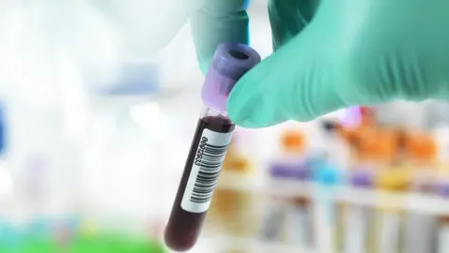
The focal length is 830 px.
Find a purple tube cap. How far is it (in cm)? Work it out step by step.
Pixel: (226, 72)
Edge pixels: (207, 105), (243, 44)
Size in pixels = √((243 - 207)² + (105 - 44)²) = 71 px
Actual size ≈ 2.6 cm
Depth = focal length × actual size / size in pixels = 830 × 2.6 / 71 = 30.4 cm
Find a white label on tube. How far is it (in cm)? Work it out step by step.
Pixel: (205, 171)
Edge pixels: (191, 212), (218, 132)
Size in pixels = √((218 - 191)² + (212 - 132)²) = 84 px
Actual size ≈ 3.1 cm
Depth = focal length × actual size / size in pixels = 830 × 3.1 / 84 = 30.6 cm
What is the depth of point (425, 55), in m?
0.255
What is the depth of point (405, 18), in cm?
25.5
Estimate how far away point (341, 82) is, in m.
0.268
